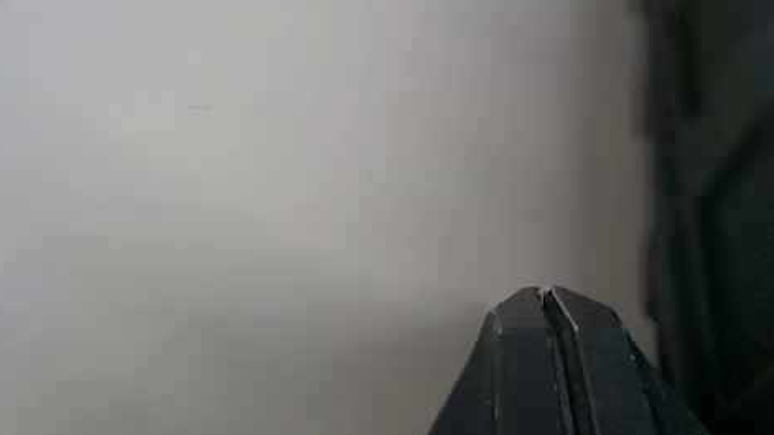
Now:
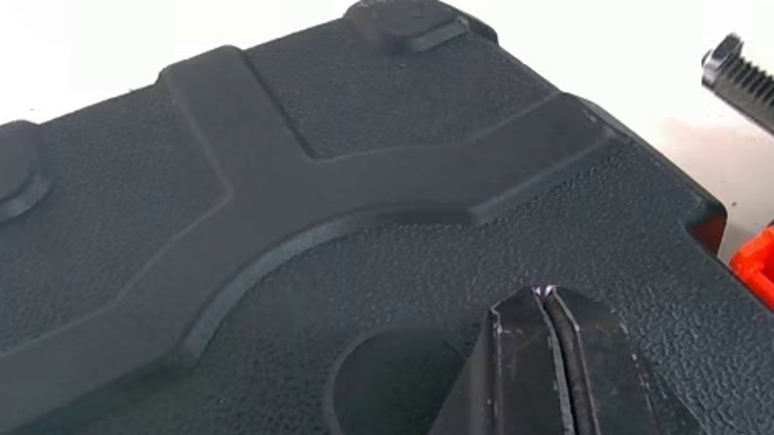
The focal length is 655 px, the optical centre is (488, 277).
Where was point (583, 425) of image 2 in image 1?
on the gripper
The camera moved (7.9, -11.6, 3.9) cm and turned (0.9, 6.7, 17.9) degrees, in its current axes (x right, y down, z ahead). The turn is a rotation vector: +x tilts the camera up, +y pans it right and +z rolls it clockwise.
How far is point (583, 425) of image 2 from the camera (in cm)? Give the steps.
Match in image 1: it moves with the camera, so can't triangulate
Depth ~ 6.4 cm
